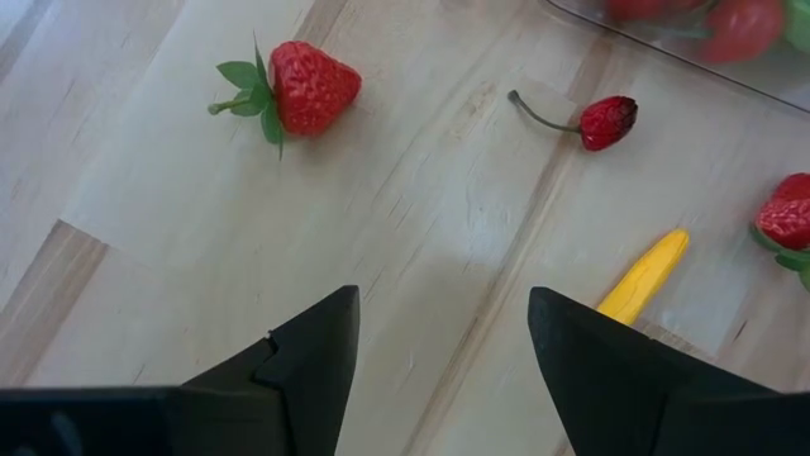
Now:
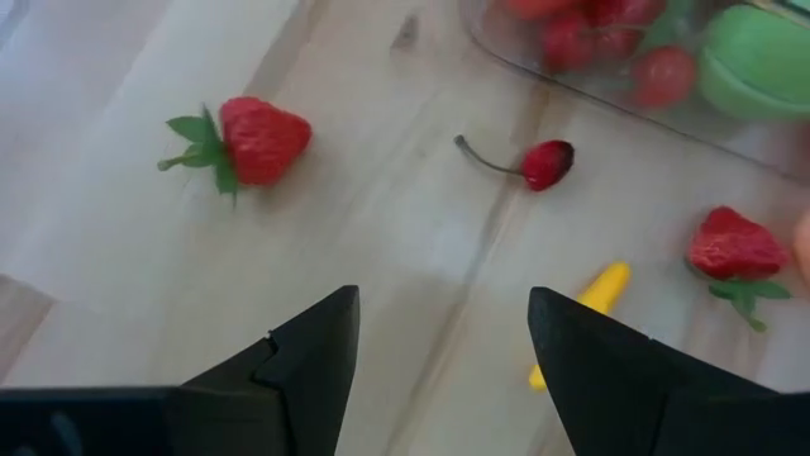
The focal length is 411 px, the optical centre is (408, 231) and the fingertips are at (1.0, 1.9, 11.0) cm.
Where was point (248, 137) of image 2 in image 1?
[298, 82]
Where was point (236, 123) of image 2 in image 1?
[286, 68]
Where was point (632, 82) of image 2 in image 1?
[707, 34]
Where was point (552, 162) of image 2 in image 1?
[612, 120]
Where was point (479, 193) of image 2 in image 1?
[531, 152]
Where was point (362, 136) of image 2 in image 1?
[412, 88]
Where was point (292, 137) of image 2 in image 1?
[341, 86]
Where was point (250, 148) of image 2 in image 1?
[299, 94]
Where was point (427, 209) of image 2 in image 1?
[476, 168]
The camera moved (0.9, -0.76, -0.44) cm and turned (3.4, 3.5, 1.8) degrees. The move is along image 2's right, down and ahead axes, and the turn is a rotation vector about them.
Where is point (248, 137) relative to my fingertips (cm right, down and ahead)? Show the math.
Match in image 1: (298, 82)
Lens distortion: small
Without the rotation = (298, 82) rotated by (-3.4, -3.5, -1.8) degrees = (269, 110)
Shift in y = 110 - 137 = -27 px
Pixels from centre = 110 - 231 = -121 px
Depth = (focal length × move down - pixels from centre × move ahead) / shift = (411 × (-0.76) - (-121) × (-0.44)) / (-27) = (-312.36 - 53.24) / (-27) = -365.6 / (-27) = 13.5 cm
Right of the camera = (x - centre x) × depth / focal length = (248 - 408) × 13.5 / 411 = -5.3 cm
Down from the camera = (y - centre y) × depth / focal length = (137 - 231) × 13.5 / 411 = -3.1 cm
From the fingertips = (right, down, depth) - fingertips = (-5.3, -3.1, 13.5) - (1.0, 1.9, 11.0) = (-6.3, -5.0, 2.5) cm
Between the fingers? no
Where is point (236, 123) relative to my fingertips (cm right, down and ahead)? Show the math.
Match in image 1: (286, 68)
Lens distortion: small
Without the rotation = (286, 68) rotated by (-3.4, -3.5, -1.8) degrees = (256, 97)
Shift in y = 97 - 123 = -26 px
Pixels from centre = 97 - 231 = -134 px
Depth = (focal length × move down - pixels from centre × move ahead) / shift = (411 × (-0.76) - (-134) × (-0.44)) / (-26) = (-312.36 - 58.96) / (-26) = -371.32 / (-26) = 14.3 cm
Right of the camera = (x - centre x) × depth / focal length = (236 - 408) × 14.3 / 411 = -6.0 cm
Down from the camera = (y - centre y) × depth / focal length = (123 - 231) × 14.3 / 411 = -3.8 cm
From the fingertips = (right, down, depth) - fingertips = (-6.0, -3.8, 14.3) - (1.0, 1.9, 11.0) = (-7.0, -5.7, 3.3) cm
Between the fingers? no
